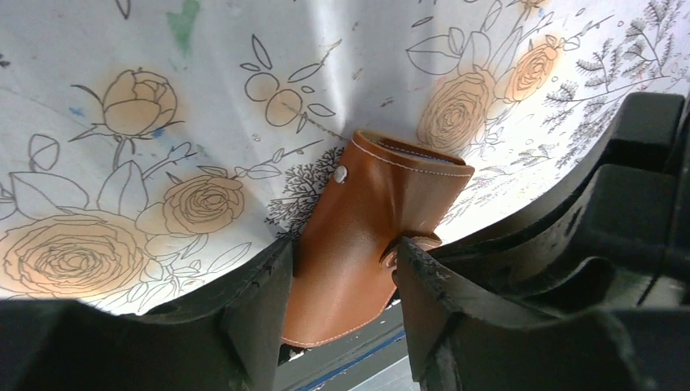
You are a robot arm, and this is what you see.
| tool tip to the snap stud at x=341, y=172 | 3.5 centimeters |
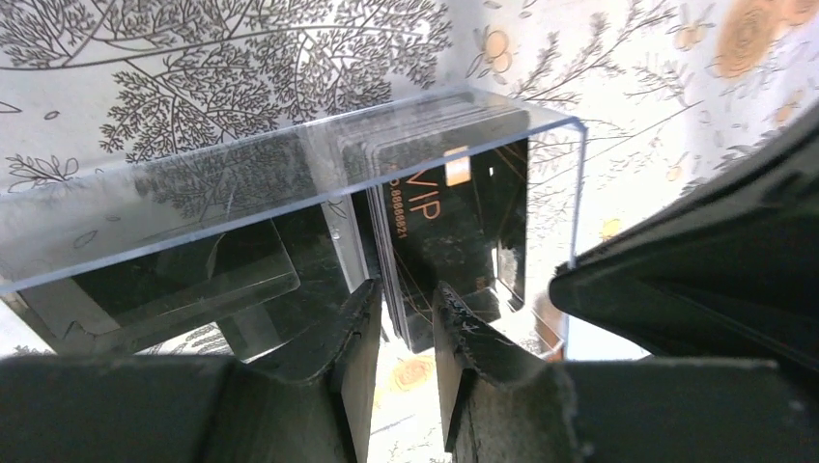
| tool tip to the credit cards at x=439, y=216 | 3.0 centimeters |
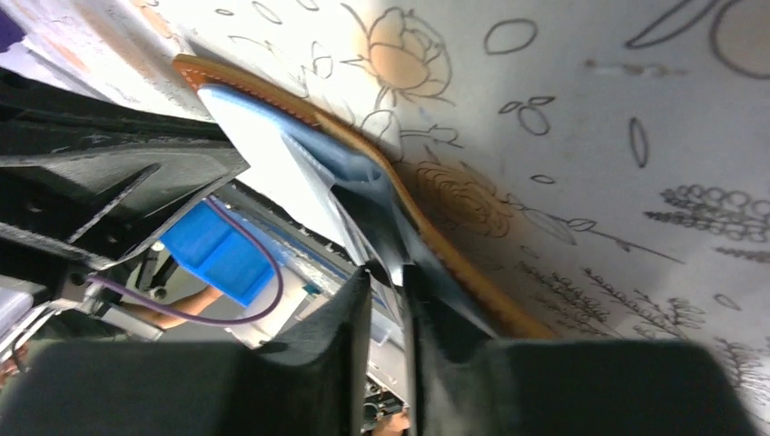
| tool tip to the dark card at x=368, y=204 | 4.0 centimeters |
